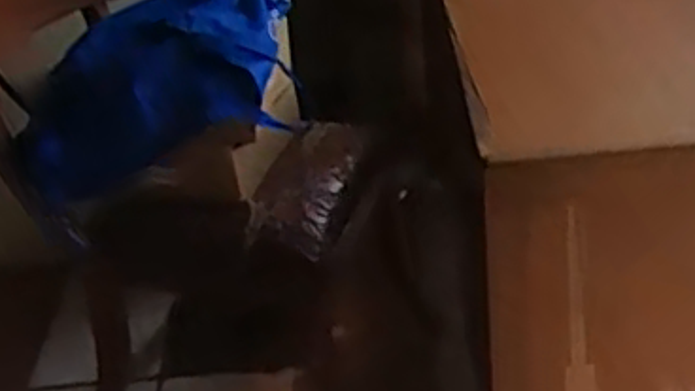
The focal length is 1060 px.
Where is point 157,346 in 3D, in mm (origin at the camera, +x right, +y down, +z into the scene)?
(-348, 282, 2047)

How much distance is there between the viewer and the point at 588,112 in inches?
70.58

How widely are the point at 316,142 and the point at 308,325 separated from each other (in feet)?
1.085

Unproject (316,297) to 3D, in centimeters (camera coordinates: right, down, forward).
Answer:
(-5.0, 17.3, 181.6)

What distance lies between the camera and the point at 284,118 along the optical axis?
1.758 m

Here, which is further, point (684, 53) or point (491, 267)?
point (684, 53)

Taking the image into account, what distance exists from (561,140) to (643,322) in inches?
17.83

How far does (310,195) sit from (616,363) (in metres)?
0.586

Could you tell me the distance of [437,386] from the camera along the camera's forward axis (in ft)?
6.427

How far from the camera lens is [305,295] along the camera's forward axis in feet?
5.938

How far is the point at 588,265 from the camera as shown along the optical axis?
54.32 inches

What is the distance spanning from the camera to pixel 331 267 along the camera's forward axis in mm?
1747

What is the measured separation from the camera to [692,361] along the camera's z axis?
144.4cm

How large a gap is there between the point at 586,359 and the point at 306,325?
593 millimetres

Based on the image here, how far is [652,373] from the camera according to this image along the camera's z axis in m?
1.470

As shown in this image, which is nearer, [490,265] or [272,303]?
[490,265]

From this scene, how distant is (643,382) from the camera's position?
1482mm

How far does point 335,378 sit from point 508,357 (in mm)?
592

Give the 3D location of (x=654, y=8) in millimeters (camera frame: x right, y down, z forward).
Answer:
(534, -328, 1791)

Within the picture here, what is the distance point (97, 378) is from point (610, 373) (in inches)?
42.76
